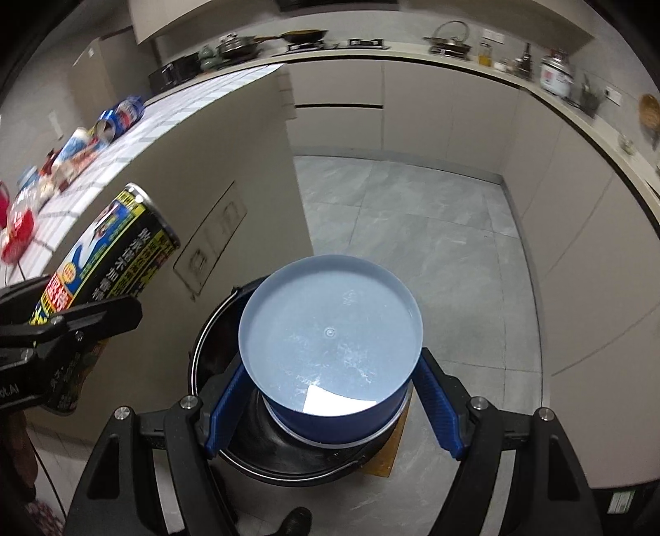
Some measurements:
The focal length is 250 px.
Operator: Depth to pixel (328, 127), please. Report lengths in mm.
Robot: Roughly 1466mm from the viewpoint.
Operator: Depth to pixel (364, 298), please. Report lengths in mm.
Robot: Roughly 102mm from the viewpoint.
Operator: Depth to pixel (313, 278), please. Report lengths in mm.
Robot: Roughly 109mm from the viewpoint.
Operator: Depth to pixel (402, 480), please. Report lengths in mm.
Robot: Roughly 652mm from the viewpoint.
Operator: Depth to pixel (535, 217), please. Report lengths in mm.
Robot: Roughly 934mm from the viewpoint.
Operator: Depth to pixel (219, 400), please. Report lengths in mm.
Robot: Roughly 74mm from the viewpoint.
